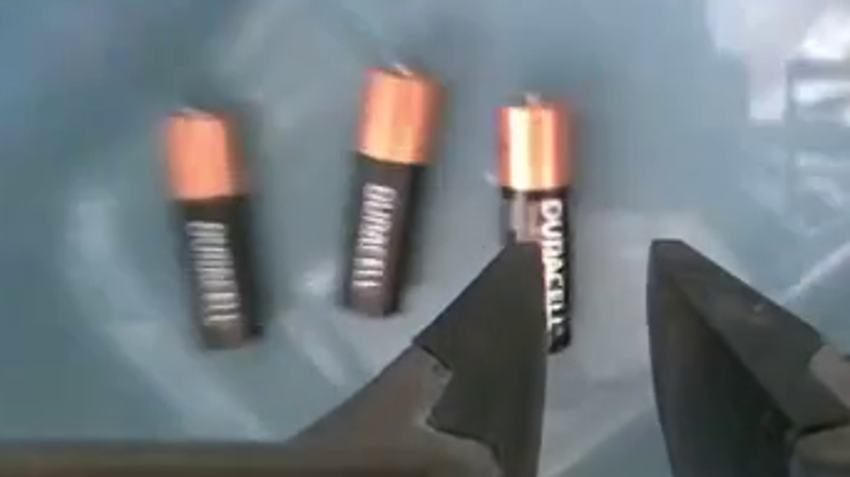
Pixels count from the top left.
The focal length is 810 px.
<question>Is the separation between the dark copper-ended battery near (200, 135) and the tool tip below 190 millimeters?
A. No
B. Yes</question>
<answer>B</answer>
<question>What lateral offset separates the copper-tipped battery near (533, 125) from the gripper's fingertips, in millimetres?</question>
<answer>Left 7 millimeters.</answer>
<question>Forward distance along the tool axis, fingertips to the copper-tipped battery near (533, 125)?
A. 23 millimeters
B. 48 millimeters
C. 11 millimeters
D. 5 millimeters</question>
<answer>B</answer>
